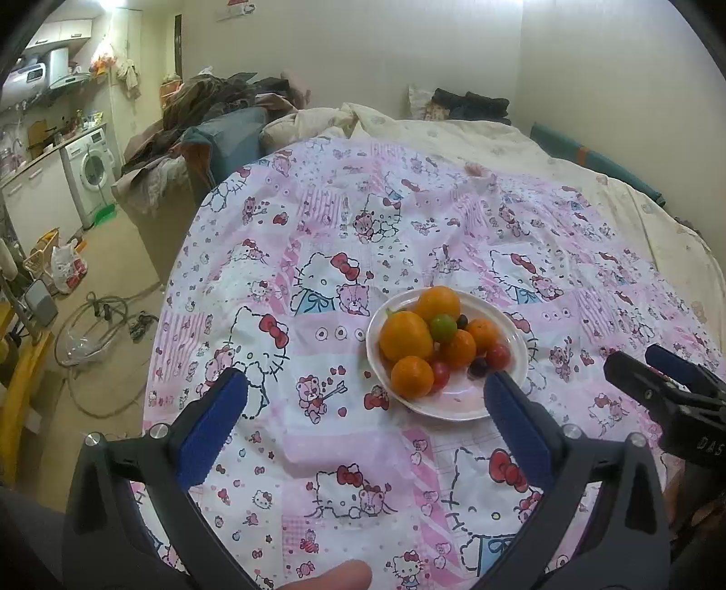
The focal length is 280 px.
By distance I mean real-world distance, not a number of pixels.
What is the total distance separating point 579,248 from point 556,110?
1.232m

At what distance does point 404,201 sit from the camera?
54.6 centimetres

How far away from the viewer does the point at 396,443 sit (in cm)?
24.0

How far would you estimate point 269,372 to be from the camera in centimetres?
26.3

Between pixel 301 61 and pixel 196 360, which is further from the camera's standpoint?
pixel 301 61

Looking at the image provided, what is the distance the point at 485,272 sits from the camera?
0.444 meters

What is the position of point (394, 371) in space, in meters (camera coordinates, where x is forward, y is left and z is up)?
(0.260, -0.028, -0.077)

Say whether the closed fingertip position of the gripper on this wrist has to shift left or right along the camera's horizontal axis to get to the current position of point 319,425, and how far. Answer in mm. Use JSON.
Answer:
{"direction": "left", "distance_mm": 43}

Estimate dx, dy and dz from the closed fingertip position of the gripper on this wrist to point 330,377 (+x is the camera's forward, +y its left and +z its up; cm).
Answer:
(14.9, 3.6, -5.4)

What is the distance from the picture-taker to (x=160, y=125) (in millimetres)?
642

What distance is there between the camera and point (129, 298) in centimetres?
97.5

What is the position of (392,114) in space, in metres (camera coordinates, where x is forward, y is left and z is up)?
(1.395, -0.162, 1.032)

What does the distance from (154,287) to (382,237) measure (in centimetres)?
116.6

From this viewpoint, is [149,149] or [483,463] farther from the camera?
[149,149]

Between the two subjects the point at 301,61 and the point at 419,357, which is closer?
the point at 419,357

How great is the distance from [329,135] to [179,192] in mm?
463

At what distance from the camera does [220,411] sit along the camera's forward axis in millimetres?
81

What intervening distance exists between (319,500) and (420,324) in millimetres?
204

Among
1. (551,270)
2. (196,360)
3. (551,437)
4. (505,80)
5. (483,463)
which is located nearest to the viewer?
(551,437)

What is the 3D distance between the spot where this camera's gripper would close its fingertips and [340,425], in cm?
15.1

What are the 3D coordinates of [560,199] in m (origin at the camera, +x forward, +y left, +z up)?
(0.686, -0.614, 0.289)

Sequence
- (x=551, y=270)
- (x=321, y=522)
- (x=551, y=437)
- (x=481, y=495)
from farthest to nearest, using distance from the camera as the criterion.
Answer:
(x=551, y=270), (x=481, y=495), (x=321, y=522), (x=551, y=437)

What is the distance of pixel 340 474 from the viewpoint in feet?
0.688

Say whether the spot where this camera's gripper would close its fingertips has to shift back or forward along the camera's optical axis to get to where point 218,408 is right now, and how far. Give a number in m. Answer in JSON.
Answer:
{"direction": "back", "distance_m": 0.051}

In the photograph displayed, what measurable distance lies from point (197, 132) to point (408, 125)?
1.070 meters

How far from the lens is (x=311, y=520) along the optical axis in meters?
0.171

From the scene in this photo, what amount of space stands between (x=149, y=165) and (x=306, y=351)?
69.3cm
